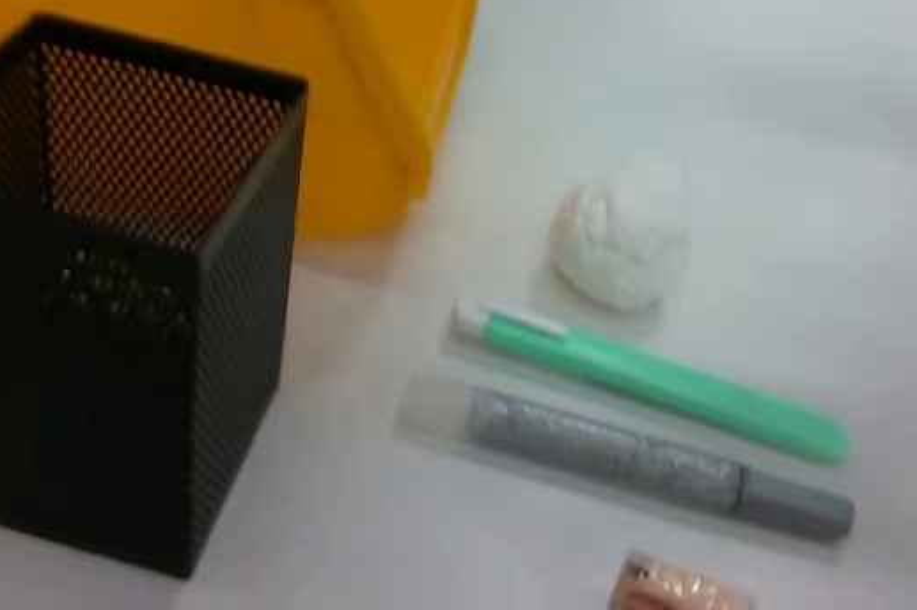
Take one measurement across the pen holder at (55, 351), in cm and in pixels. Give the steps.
Real size ≈ 12.5 cm
Edges: (7, 524), (132, 38)
Apparent size = sqrt((132 - 7)^2 + (524 - 38)^2) = 502 px
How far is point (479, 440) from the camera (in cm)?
31.9
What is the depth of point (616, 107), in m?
0.488
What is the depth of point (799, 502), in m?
0.306
